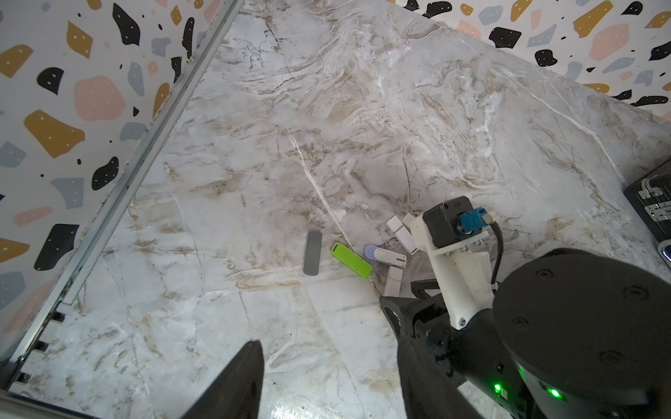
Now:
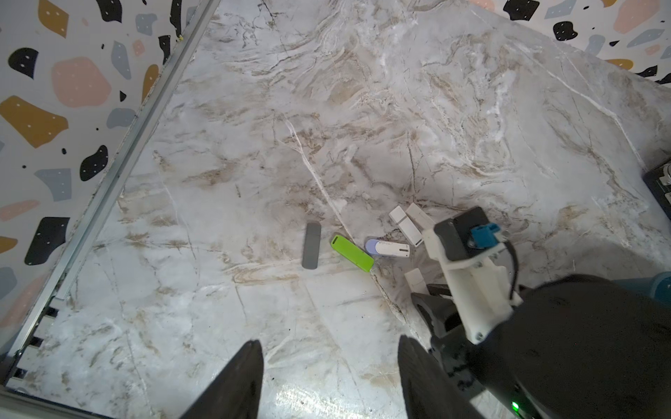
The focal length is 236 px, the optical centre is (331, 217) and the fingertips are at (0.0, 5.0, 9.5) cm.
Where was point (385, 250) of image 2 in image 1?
[383, 257]
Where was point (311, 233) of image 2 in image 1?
[312, 241]
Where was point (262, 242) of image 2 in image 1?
[265, 249]
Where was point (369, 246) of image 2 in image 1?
[367, 253]
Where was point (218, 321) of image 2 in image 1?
[222, 325]
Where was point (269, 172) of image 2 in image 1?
[273, 183]
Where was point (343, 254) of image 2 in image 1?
[342, 261]
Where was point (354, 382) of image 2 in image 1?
[354, 387]
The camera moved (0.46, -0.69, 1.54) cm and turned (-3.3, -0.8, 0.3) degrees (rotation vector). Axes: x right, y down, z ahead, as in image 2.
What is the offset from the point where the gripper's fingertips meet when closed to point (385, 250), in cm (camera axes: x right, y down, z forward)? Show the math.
In image 1: (383, 257)
Lens distortion: small
Corrected for the turn = (383, 257) rotated by (3.3, 0.8, -0.3) degrees = (386, 243)
Parallax in y = 243 − 250 = -7 px, too small to triangulate
Depth ≈ 29.7 cm
Right of the camera ≈ 6.7 cm
Down from the camera ≈ 3.9 cm
Offset = (right, down, depth) − fingertips = (6.7, 3.9, 29.7) − (0.0, 5.0, 9.5) = (6.7, -1.1, 20.2) cm
Between the fingers? no
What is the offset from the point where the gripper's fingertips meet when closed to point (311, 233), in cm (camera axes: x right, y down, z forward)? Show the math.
In image 1: (312, 241)
Lens distortion: small
Corrected for the turn = (312, 241) rotated by (3.3, 0.8, -0.3) degrees = (315, 227)
Parallax in y = 227 − 233 = -6 px, too small to triangulate
Depth ≈ 29.3 cm
Right of the camera = (x − centre x) × depth / focal length = (311 − 331) × 29.3 / 236 = -2.5 cm
Down from the camera = (y − centre y) × depth / focal length = (233 − 217) × 29.3 / 236 = 2.0 cm
Offset = (right, down, depth) − fingertips = (-2.5, 2.0, 29.3) − (0.0, 5.0, 9.5) = (-2.5, -3.0, 19.8) cm
Between the fingers? no
